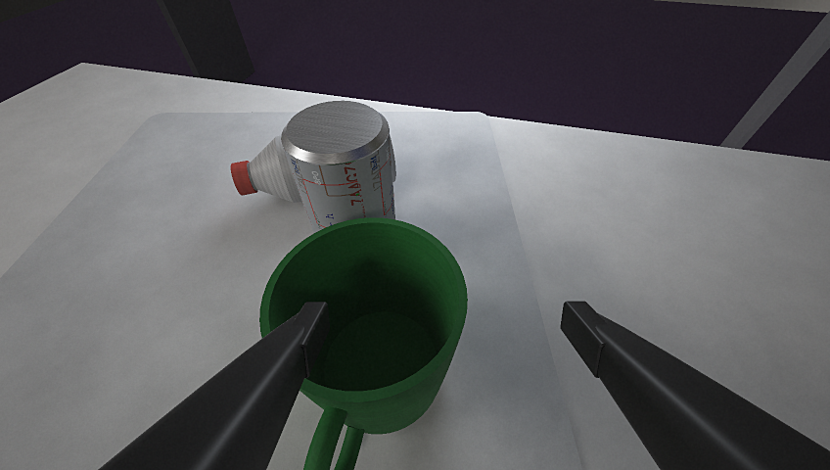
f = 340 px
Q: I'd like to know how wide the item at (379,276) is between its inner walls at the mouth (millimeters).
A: 88
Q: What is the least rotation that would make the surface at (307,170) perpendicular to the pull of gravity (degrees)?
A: 90
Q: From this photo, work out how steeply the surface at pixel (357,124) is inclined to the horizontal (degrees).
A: 0
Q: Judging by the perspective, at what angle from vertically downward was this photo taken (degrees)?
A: 40
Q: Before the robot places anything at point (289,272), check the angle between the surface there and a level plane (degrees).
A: 88
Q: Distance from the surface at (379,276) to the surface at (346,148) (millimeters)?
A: 85
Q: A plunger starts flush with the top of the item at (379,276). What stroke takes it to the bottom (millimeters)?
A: 94
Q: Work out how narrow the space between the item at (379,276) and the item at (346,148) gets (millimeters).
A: 25
